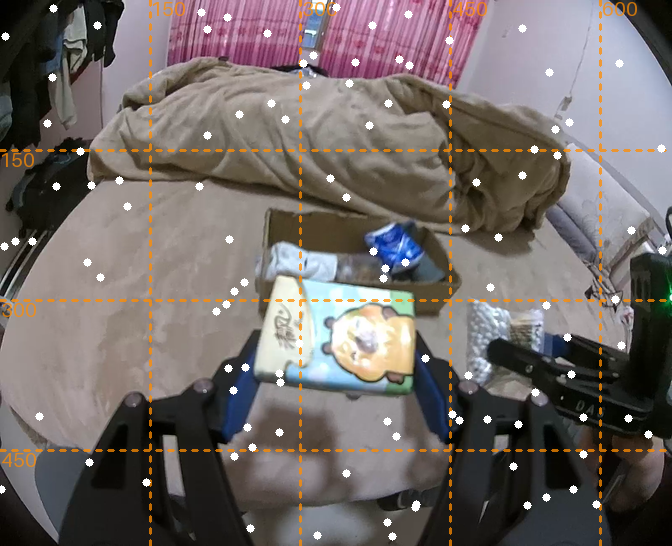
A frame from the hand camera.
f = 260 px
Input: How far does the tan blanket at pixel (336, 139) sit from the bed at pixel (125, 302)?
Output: 16.9 inches
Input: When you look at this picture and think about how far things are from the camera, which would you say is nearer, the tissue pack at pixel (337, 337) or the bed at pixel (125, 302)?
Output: the tissue pack
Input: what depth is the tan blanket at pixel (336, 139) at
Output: 16.9 inches
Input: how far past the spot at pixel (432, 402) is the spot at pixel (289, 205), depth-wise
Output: 15.4 inches
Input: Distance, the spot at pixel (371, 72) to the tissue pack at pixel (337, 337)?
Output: 112.6 inches
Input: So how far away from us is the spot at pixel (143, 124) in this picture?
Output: 14.6 inches
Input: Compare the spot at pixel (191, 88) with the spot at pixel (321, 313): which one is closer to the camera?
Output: the spot at pixel (321, 313)
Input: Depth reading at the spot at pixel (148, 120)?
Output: 14.7 inches
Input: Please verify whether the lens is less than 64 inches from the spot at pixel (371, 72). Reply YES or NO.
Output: NO
